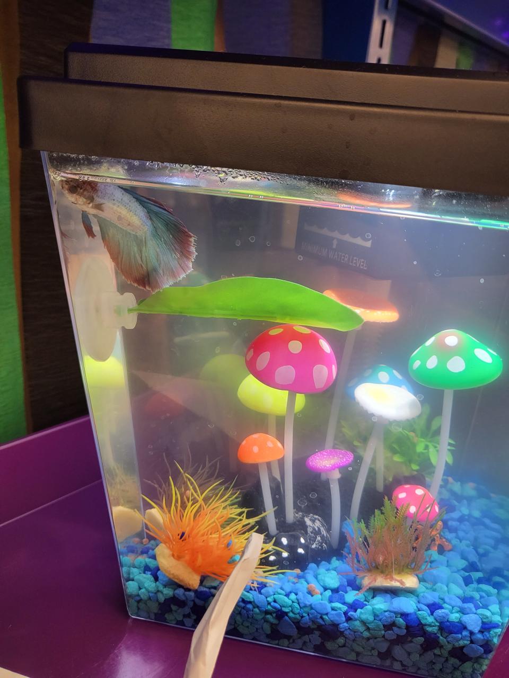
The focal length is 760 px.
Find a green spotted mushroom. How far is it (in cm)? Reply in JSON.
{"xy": [452, 375], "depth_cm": 32.6}
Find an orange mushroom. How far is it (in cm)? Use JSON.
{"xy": [367, 314], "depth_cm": 31.1}
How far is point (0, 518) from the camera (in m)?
0.45
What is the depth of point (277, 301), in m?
0.32
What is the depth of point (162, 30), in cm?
44.6
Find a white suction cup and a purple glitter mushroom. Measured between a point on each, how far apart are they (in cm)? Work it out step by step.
White suction cup: pixel (101, 309), depth ≈ 32.8 cm
Purple glitter mushroom: pixel (333, 476), depth ≈ 35.2 cm
Gap across the image ≈ 12.8 cm
Depth gap = 35.2 - 32.8 = 2.4 cm
Straight-line distance = √(gap across the image² + depth gap²) = √(12.8² + 2.4²) = 13.0 cm
